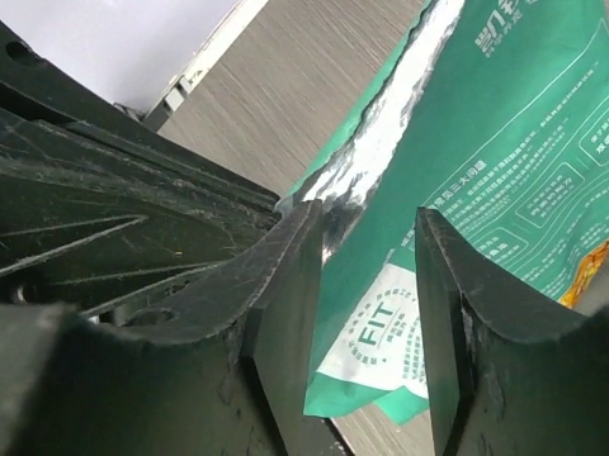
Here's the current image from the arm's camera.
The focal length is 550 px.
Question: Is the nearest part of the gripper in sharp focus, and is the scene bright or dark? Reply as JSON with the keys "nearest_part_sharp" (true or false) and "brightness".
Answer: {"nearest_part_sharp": false, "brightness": "bright"}

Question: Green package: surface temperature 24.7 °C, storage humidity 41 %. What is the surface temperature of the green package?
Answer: The green package's surface temperature is given as 24.7 °C.

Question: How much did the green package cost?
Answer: The photo doesn't show what the green package cost, so I can't tell.

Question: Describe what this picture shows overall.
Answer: A black gripper with two fingers is held over a crumpled green plastic package with white printing and a shiny silver strip. The package lies on a greyish-brown, wood-grain surface. Part of a pale surface or panel shows in the upper left corner.

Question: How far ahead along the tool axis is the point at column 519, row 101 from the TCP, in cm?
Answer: 5.0 centimeters

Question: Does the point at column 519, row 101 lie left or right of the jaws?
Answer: Right

